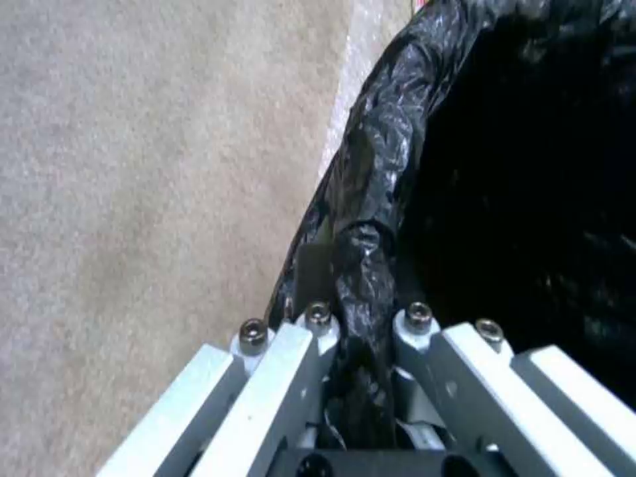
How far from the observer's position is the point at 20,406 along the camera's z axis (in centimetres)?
25.1

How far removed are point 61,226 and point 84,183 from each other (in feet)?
0.120

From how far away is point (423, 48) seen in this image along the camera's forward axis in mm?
141

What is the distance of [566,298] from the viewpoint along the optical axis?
0.709 ft

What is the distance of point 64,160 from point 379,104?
31.9 centimetres

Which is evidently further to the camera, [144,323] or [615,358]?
[144,323]

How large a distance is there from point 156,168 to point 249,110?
0.117 metres

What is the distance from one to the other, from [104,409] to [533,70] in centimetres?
35.9

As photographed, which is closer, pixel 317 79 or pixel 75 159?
pixel 75 159

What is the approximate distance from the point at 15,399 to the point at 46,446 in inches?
1.45

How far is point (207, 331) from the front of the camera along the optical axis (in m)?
0.314

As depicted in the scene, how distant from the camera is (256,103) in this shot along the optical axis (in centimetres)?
39.0

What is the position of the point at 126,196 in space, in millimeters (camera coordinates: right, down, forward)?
(-190, -30, 316)

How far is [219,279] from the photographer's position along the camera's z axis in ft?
1.083

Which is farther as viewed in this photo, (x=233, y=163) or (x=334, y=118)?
(x=334, y=118)

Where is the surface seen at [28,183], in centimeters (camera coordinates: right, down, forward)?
(-26.3, -3.6, 28.8)

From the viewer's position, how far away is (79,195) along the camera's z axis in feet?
0.988

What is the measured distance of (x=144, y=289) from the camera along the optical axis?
0.302 m

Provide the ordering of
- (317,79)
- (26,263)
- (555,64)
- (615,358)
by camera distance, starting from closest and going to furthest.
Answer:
(555,64), (615,358), (26,263), (317,79)

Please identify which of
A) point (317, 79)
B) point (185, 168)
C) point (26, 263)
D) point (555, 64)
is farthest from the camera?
point (317, 79)

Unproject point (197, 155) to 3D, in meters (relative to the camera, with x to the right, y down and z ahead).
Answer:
(-0.132, -0.066, 0.350)

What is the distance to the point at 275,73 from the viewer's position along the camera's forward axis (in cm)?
40.8

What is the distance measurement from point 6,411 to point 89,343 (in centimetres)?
6.2
